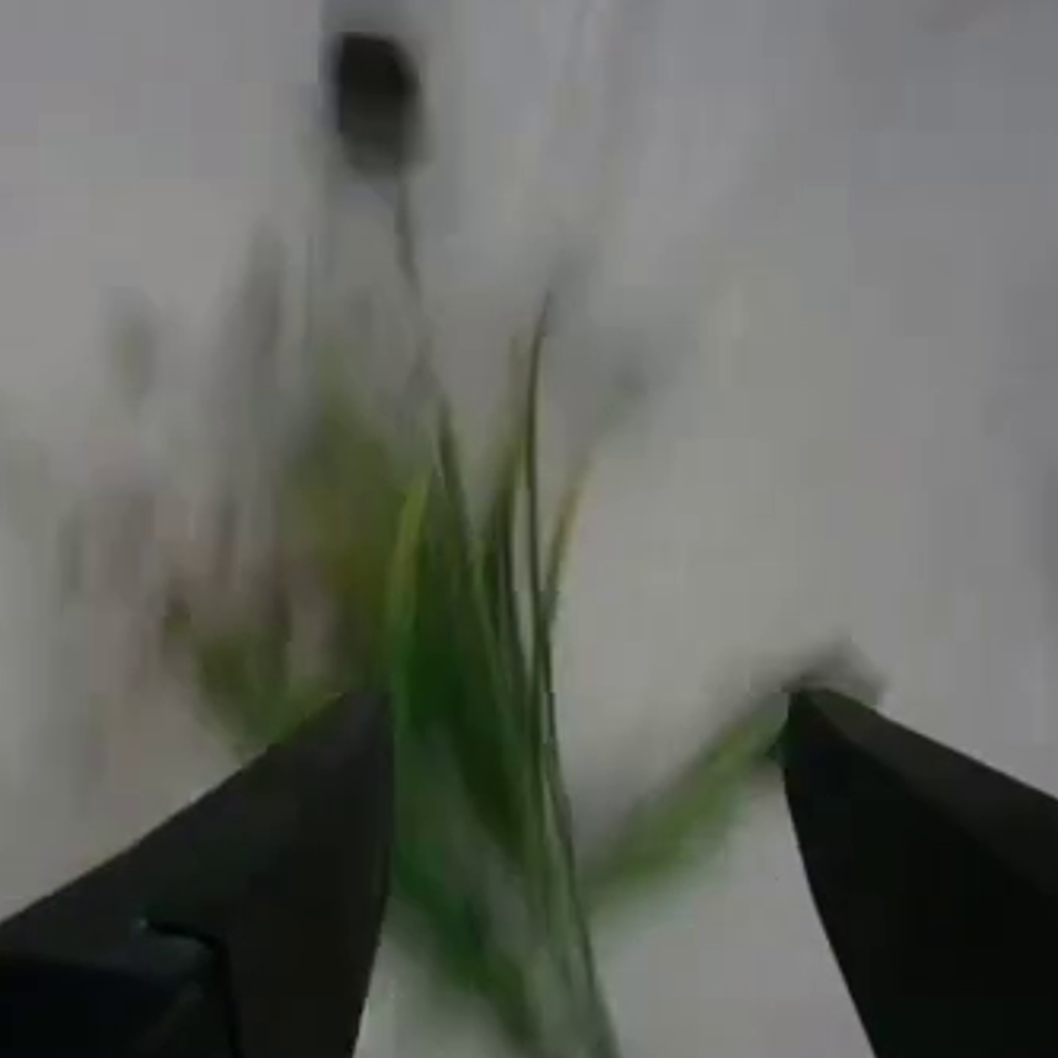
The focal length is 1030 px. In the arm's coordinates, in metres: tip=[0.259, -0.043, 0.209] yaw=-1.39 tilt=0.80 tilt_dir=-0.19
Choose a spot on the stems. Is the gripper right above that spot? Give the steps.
Stems: pixel (481, 668)
Spot straight below the gripper: (279, 885)
Offset right in the picture ≈ 0.057 m
Offset up in the picture ≈ 0.068 m
Picture right, in the arm's axes = (cos(yaw), sin(yaw)) = (cos(-1.39), sin(-1.39)) = (0.180, -0.984)
Picture up, in the arm's axes = (-sin(yaw), cos(yaw)) = (0.984, 0.180)
Move = offset right * picture right + offset up * picture up = 0.057 * (0.180, -0.984) + 0.068 * (0.984, 0.180) = (0.077, -0.044) m
Goal = tip + move = (0.259, -0.043) + (0.077, -0.044) = (0.336, -0.087) m
Length of the move = sqrt(0.077^2 + (-0.044)^2) = 0.089 m
Lined up (within 0.02 m)? 0.089 >= 0.02, so no
